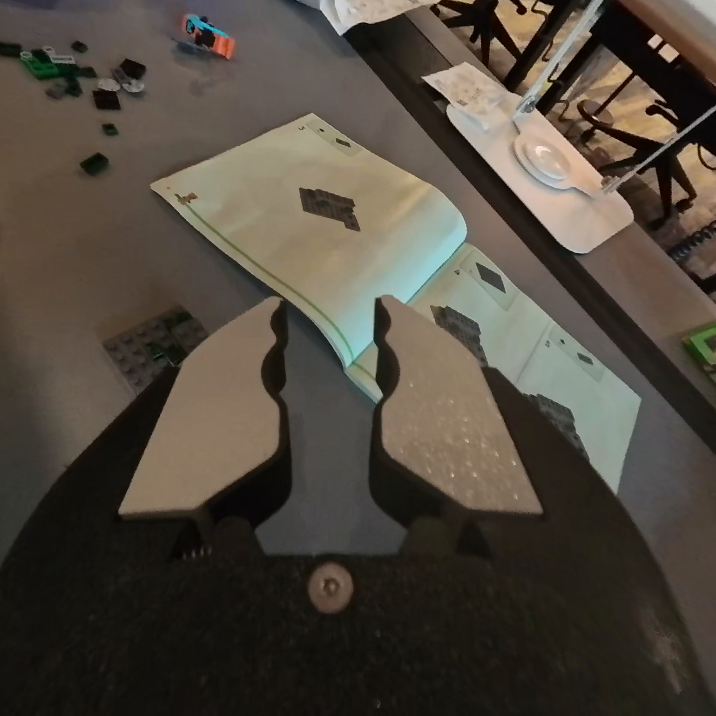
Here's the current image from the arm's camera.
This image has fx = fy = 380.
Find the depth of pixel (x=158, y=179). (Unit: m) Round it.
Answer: Pixel (x=158, y=179) sits about 0.25 m away.
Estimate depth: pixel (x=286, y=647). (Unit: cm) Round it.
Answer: That's 5 cm.
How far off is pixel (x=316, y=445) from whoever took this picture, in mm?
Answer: It's about 225 mm away.
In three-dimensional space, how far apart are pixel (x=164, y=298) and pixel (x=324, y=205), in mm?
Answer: Around 138 mm, point to point.
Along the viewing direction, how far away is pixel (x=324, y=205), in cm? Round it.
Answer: Pixel (x=324, y=205) sits about 28 cm away.
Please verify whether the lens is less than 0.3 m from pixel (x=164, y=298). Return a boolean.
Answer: true
